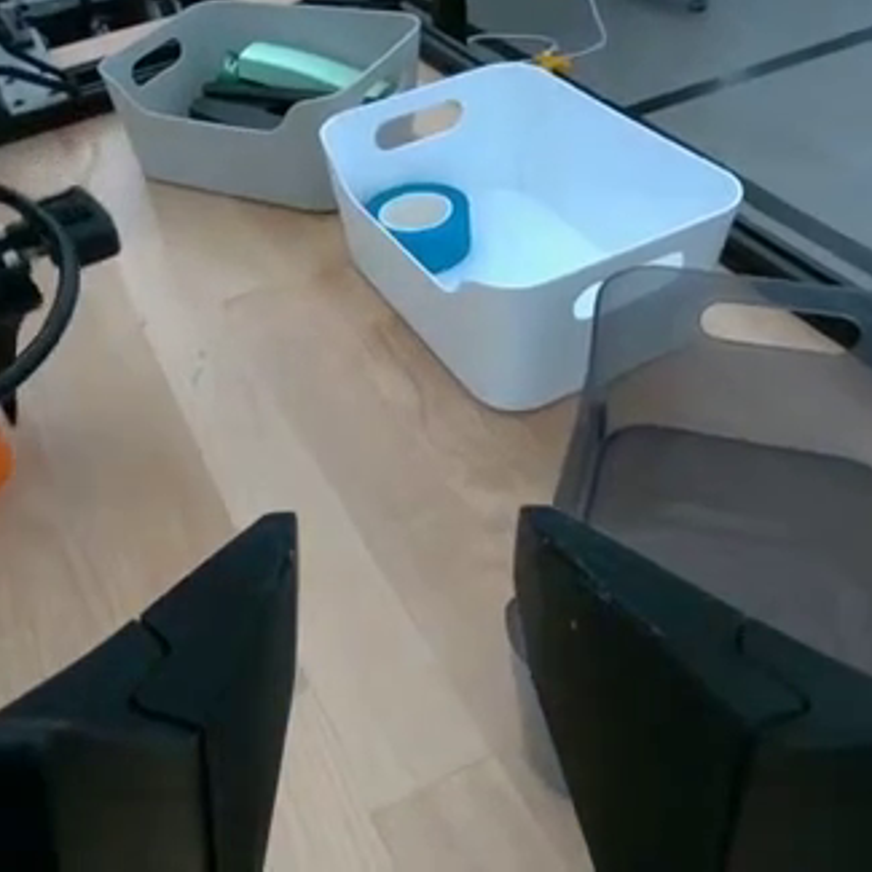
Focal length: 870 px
The blue tape roll @ column 419, row 210 lies to the gripper's right.
The lateral move that lines the hand up with the white bin @ column 599, row 202 is 14.7 cm to the right.
Measured along the approach axis, the fingertips are short of the white bin @ column 599, row 202 by 39.7 cm.
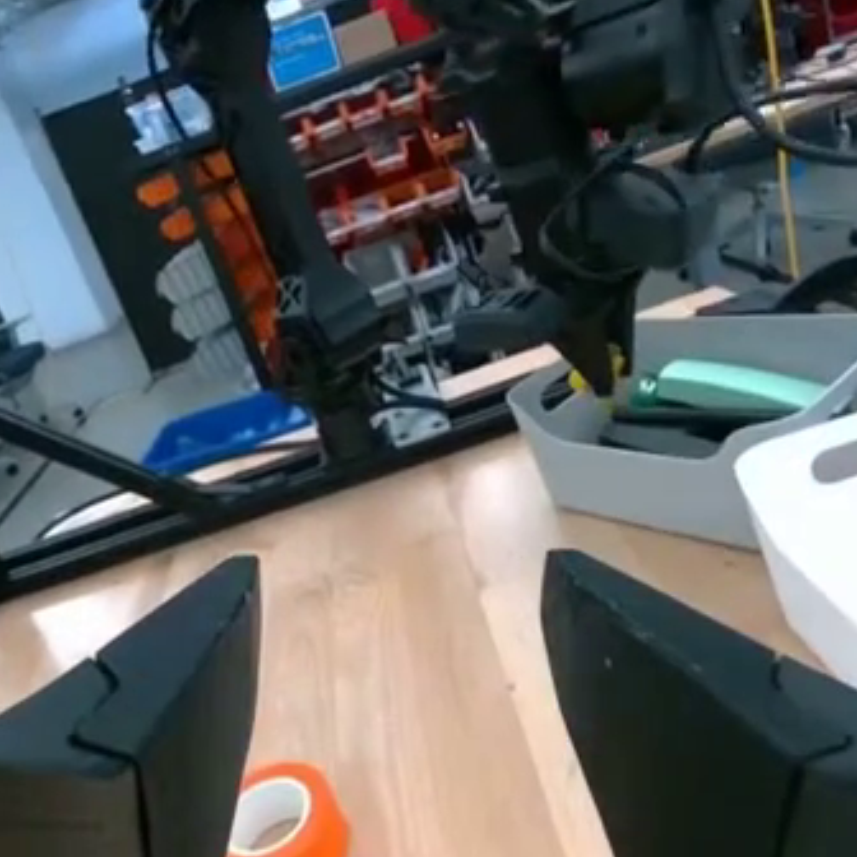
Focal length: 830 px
The light grey bin @ column 669, row 493 lies to the gripper's right.
The lateral move that lines the hand up with the orange tape @ column 302, row 807 is 1.7 cm to the left.
Measured along the approach axis, the fingertips are short of the light grey bin @ column 669, row 493 by 32.4 cm.
